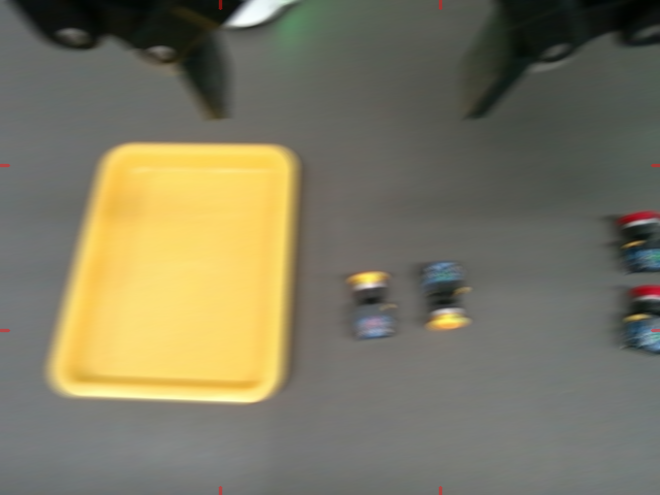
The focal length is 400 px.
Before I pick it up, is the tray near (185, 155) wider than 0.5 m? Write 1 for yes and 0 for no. 0
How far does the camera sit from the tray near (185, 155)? 0.559 m.
